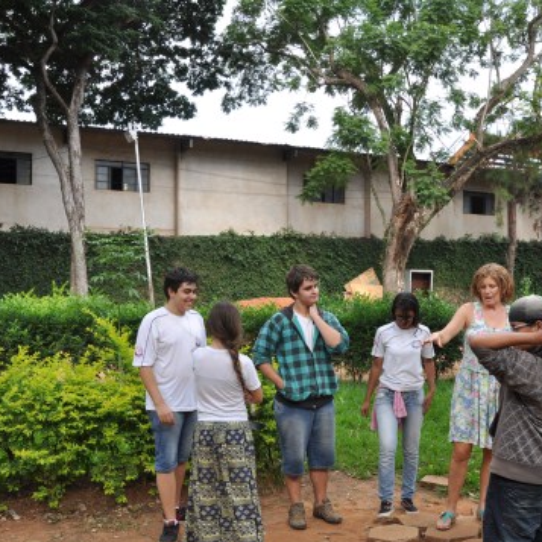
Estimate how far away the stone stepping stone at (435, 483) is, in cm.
599.8
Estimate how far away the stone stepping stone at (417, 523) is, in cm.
485.2
